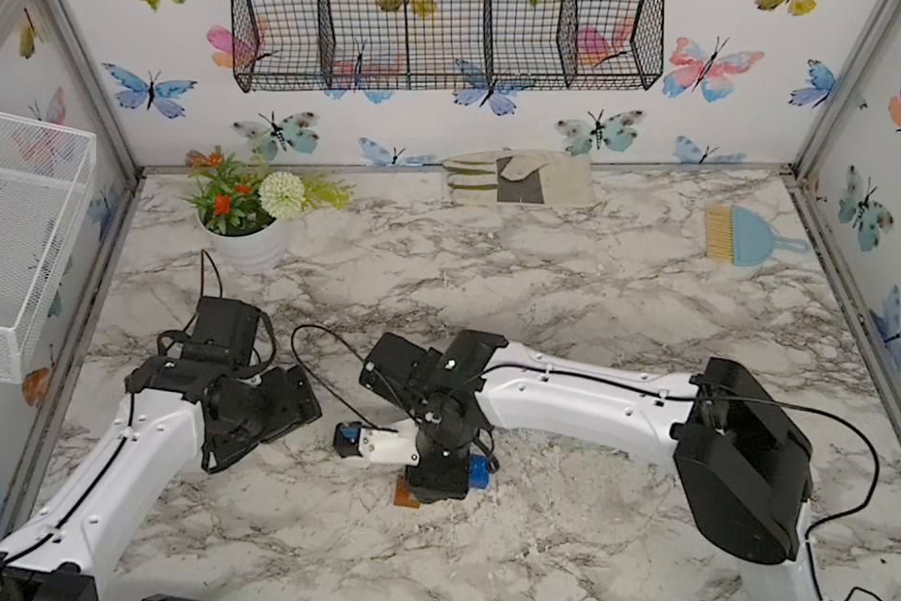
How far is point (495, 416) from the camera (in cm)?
61.3
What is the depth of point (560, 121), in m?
1.214
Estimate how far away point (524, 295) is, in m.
1.066
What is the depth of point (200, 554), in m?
0.839
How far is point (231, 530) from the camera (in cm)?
85.4
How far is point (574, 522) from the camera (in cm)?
86.3
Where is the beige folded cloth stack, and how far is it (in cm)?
(559, 178), 122.6 cm
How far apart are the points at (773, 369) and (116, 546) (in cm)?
86.4
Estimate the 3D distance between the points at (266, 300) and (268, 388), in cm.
30.0
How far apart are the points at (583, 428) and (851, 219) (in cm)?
83.5
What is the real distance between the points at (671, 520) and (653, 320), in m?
0.291
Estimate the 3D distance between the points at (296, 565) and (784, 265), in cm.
83.3
